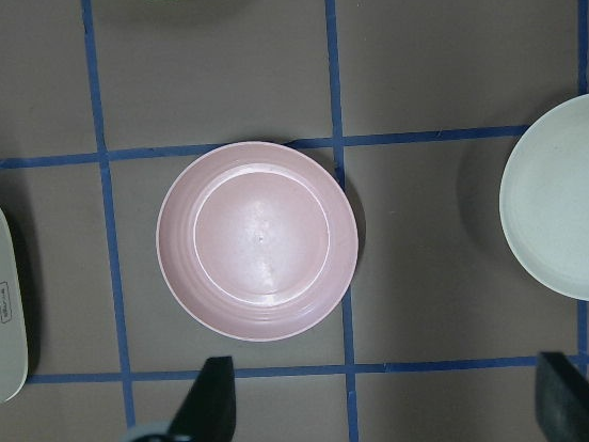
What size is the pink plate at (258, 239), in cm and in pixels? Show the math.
True size ≈ 20.5 cm
Edge pixels: (156, 242), (357, 242)
Size in the image = 357 - 156 = 201 px
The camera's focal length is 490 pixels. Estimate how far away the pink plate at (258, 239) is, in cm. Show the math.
Depth = focal length * true size / size in the image = 490 * 20.5 / 201 = 50.0 cm
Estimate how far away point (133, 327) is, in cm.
53.2
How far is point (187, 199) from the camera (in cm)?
50.4
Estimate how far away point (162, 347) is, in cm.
53.3
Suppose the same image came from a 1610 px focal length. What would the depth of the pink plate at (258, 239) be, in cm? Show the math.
Depth = focal length * true size / size in the image = 1610 * 20.5 / 201 = 164.2 cm
